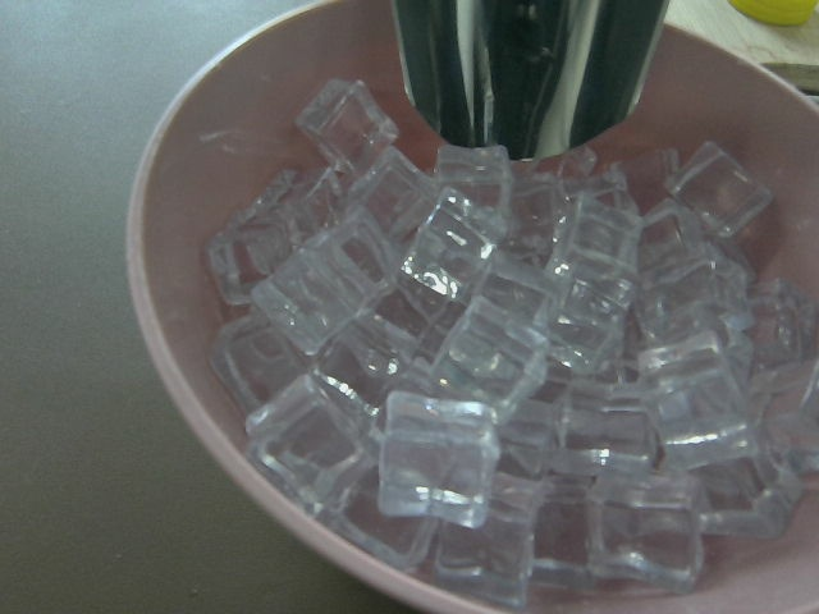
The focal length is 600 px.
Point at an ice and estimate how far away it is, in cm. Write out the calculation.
Location: (439, 448)
Edges: (430, 515), (446, 399)
Apparent span = √((446 − 430)² + (515 − 399)²) = 117 px
Physical span ≈ 2.6 cm
Depth = focal length × physical span ÷ apparent span = 600 × 2.6 ÷ 117 = 13.3 cm
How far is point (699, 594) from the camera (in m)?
0.14
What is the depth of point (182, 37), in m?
0.33
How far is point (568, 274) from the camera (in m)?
0.18
